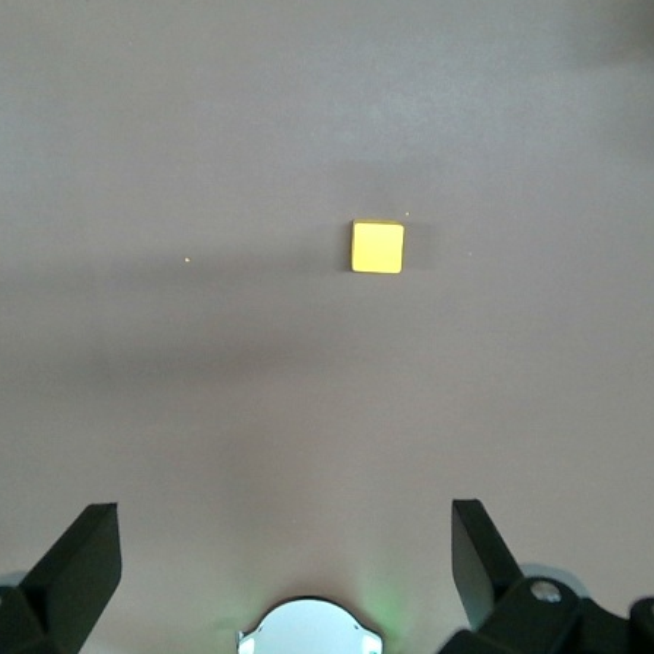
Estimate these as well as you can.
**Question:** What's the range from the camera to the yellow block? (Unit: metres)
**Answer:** 0.578 meters

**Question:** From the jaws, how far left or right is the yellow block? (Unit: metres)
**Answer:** Right by 0.072 meters

